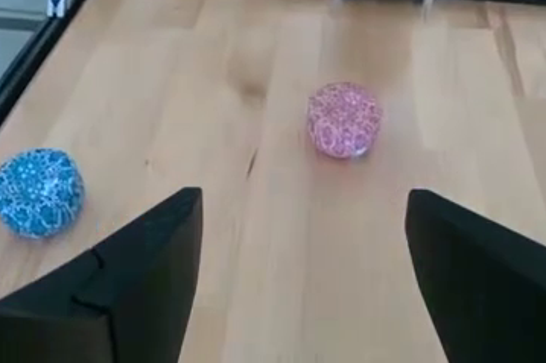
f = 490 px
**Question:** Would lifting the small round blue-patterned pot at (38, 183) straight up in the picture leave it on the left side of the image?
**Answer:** yes

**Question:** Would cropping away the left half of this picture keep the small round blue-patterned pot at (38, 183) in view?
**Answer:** no

